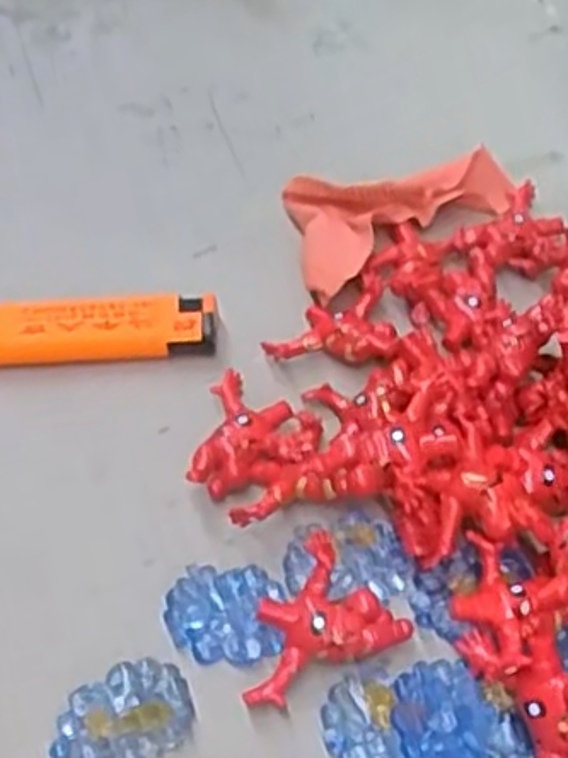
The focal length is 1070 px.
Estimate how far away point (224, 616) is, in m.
0.312
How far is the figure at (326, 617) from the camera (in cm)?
30.0
